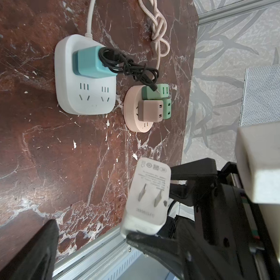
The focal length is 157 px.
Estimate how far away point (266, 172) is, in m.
0.07
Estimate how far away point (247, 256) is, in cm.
10.9
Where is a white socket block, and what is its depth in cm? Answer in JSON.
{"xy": [95, 97], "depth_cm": 23.8}
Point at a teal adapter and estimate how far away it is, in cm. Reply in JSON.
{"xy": [93, 62], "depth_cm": 17.7}
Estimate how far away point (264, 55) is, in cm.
60.0
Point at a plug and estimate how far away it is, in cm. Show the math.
Pixel: (148, 196)
Edges: (128, 195), (169, 205)
Size in the image = sqrt((169 - 128)^2 + (205 - 195)^2) = 42 px
Physical size: about 3.3 cm
Depth = focal length * physical size / size in the image = 157 * 3.3 / 42 = 12.3 cm
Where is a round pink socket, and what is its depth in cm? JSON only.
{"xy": [131, 111], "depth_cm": 32.9}
